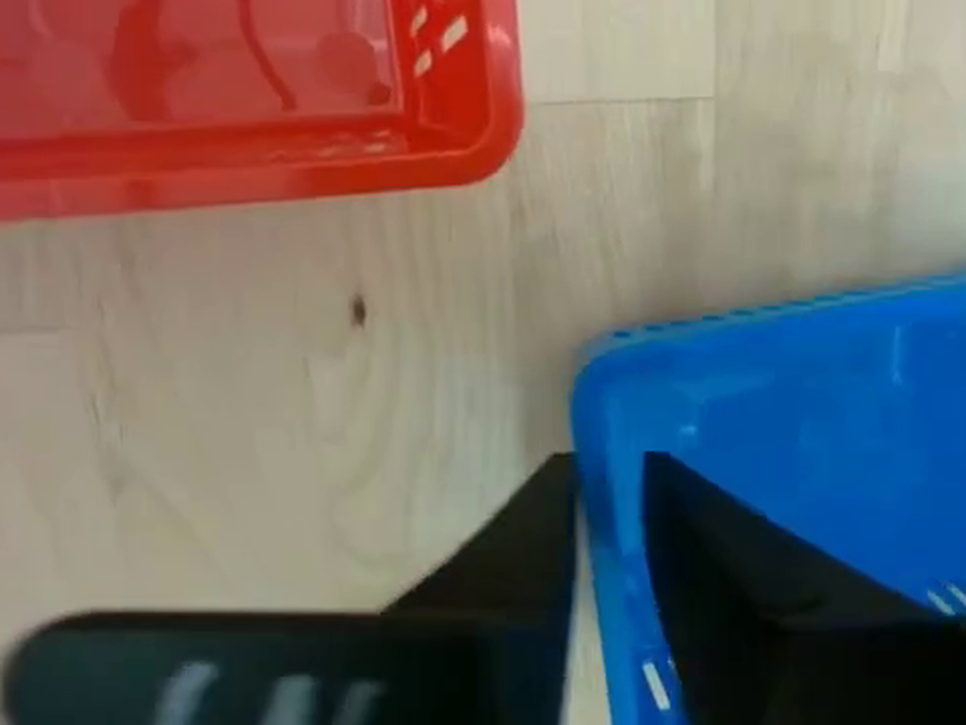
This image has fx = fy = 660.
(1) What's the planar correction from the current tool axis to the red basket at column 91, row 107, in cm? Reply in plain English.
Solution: Before approaching the red basket at column 91, row 107, the arm must first move 9.5 centimetres left and 5.9 centimetres up.
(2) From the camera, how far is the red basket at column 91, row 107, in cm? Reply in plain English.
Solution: Measured from the camera, the red basket at column 91, row 107 is 12.0 centimetres away.
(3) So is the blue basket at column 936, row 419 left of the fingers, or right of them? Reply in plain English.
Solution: Measured against the claw, the blue basket at column 936, row 419 lies right.
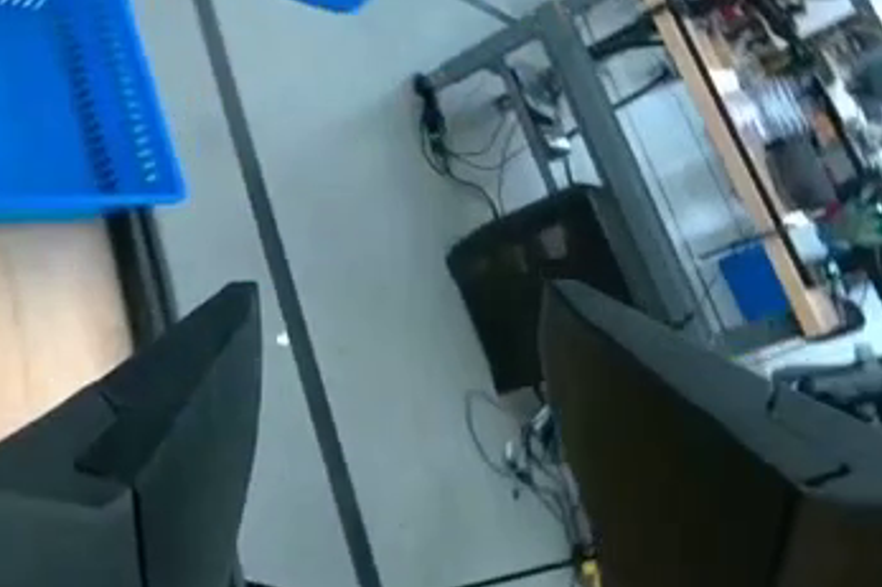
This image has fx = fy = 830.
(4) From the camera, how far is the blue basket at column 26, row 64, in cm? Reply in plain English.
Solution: Measured from the camera, the blue basket at column 26, row 64 is 43.6 centimetres away.
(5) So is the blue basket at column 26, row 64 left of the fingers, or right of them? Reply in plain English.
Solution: Measured against the claw, the blue basket at column 26, row 64 lies left.
